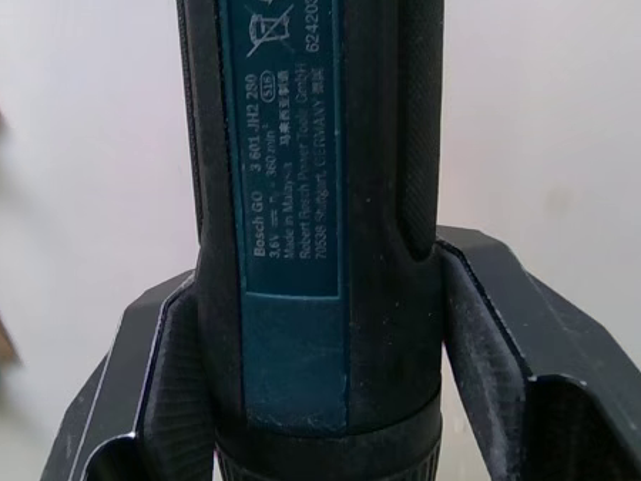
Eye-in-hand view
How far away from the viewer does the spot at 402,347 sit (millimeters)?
About 76 millimeters

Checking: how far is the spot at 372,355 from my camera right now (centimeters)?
About 7.5 centimeters

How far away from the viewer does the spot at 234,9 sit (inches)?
About 2.5 inches

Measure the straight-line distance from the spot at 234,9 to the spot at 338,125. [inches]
About 0.7 inches

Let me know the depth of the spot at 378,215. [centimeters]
About 6.9 centimeters

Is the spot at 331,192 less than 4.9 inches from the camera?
Yep

